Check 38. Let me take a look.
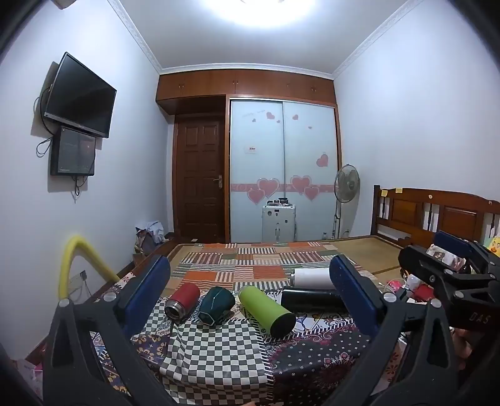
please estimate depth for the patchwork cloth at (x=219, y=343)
0.31 m.
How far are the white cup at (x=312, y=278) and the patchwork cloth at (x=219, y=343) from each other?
0.29 m.
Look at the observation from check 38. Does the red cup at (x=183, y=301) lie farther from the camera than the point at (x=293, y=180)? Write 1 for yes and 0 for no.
0
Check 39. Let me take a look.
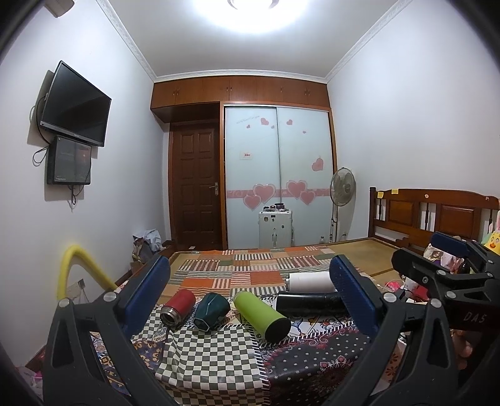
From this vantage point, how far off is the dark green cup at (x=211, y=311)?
0.37 m.
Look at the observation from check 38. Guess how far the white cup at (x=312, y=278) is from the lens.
0.47 m.
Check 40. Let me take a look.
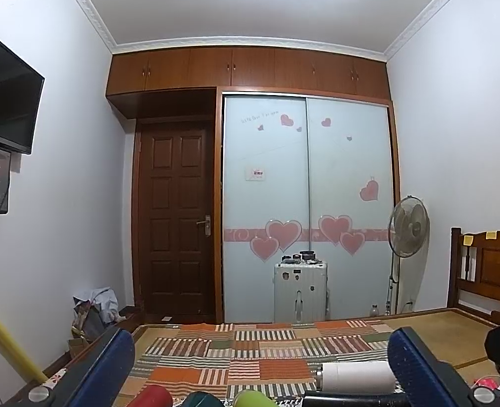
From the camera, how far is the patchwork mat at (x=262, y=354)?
1.12 m.
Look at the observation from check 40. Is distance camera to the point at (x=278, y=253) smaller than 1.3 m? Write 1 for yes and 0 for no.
0
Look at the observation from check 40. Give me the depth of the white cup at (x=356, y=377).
0.43 m.
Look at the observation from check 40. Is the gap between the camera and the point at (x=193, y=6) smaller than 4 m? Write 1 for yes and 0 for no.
1
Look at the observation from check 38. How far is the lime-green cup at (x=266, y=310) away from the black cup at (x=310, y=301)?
0.12 m.
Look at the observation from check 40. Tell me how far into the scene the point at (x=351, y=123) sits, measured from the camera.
2.50 m.
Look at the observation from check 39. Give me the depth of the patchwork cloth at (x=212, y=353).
0.29 m.
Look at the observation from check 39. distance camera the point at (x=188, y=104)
2.26 m.
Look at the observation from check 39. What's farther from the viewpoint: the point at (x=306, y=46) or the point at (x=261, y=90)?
The point at (x=261, y=90).
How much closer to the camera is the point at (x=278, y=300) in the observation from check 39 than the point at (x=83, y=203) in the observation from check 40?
1.66 m.
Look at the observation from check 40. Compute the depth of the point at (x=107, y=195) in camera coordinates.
2.59 m.
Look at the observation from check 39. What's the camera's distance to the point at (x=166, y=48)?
1.52 m.
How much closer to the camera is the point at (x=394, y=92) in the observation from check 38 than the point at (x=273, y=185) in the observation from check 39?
1.24 m.
